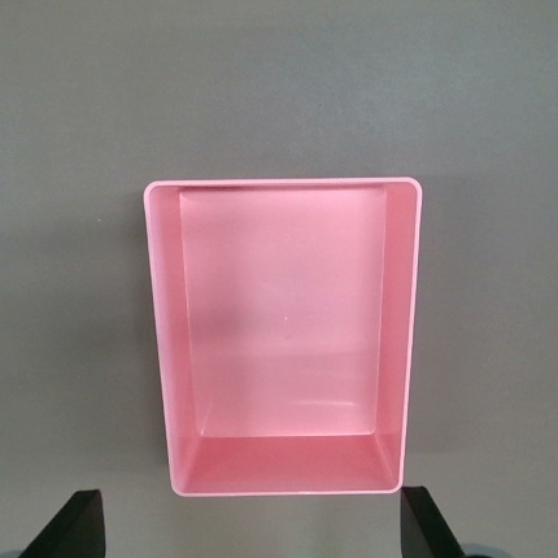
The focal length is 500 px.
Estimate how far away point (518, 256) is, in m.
0.55
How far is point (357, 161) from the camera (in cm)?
51.7
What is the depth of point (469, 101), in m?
0.50
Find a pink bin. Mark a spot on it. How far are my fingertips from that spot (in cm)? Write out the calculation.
Where the fingertips would meet: pixel (252, 496), depth ~ 16.4 cm
Pink bin: pixel (284, 278), depth ~ 55.5 cm
Ahead = object depth - fingertip depth = 55.5 - 16.4 = 39.1 cm
Right of the fingertips ~ 1.0 cm
Down from the fingertips ~ -9.8 cm
Total distance = sqrt(ahead**2 + right**2 + down**2) = sqrt(39.1**2 + 1.0**2 + (-9.8)**2) = 40.3 cm
